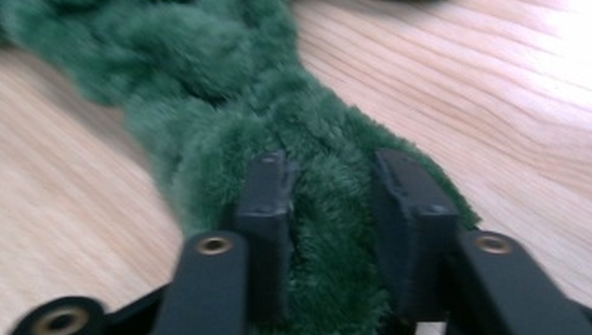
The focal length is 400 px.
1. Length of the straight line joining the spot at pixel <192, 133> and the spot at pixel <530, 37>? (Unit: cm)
12.3 centimetres.
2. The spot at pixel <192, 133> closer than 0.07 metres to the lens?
No.
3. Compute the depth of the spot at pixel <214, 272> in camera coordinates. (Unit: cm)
6.3 centimetres.
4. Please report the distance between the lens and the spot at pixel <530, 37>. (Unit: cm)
14.0 centimetres.
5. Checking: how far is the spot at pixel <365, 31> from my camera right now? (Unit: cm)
14.9 centimetres.
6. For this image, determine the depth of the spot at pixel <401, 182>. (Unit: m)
0.079 metres.
